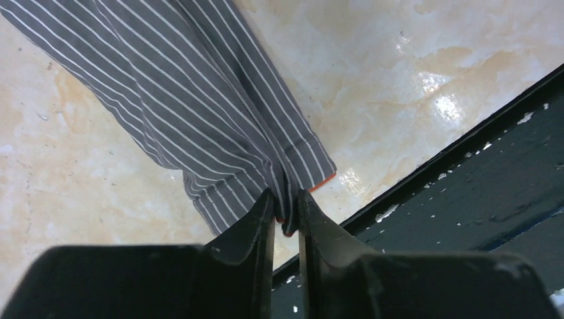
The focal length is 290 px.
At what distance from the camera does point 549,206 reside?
17.3 cm

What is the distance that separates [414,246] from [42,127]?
0.832 ft

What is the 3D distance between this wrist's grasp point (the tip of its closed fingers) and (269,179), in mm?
17

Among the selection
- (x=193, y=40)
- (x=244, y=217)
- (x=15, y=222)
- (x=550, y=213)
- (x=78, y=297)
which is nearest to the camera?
(x=78, y=297)

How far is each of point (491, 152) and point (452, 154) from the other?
21mm

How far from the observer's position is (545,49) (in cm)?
15.2

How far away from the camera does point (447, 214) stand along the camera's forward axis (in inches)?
7.14

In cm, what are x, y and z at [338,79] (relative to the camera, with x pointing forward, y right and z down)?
(16.3, 2.9, -4.6)

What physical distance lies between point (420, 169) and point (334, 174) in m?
0.05

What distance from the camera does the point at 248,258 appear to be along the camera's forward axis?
6.2 centimetres

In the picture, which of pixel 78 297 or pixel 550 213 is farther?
pixel 550 213

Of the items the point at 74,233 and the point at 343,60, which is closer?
the point at 343,60

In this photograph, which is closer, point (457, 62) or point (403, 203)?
point (457, 62)

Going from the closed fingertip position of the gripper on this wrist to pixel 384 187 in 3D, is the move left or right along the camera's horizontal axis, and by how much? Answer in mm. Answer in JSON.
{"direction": "right", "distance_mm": 62}

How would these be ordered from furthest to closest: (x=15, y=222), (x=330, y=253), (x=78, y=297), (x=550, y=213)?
(x=15, y=222) → (x=550, y=213) → (x=330, y=253) → (x=78, y=297)

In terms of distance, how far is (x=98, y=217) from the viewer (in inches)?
7.86

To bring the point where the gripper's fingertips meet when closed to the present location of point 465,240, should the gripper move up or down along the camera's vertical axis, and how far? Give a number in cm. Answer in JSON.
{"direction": "down", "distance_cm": 3.3}

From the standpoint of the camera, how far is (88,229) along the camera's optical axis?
0.20m

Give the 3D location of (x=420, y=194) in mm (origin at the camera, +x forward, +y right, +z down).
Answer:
(179, 84, 22)

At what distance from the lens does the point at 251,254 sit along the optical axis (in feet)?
0.23

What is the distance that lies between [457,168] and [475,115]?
0.105ft

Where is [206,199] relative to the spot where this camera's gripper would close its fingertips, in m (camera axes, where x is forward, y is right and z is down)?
(0.027, -0.049, 0.005)

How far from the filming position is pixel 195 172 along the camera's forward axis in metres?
0.17

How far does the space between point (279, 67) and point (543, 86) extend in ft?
0.48

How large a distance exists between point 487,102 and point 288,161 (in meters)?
0.12

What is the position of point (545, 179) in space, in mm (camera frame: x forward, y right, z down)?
(170, 155, 12)

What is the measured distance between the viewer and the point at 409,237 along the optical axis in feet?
0.62
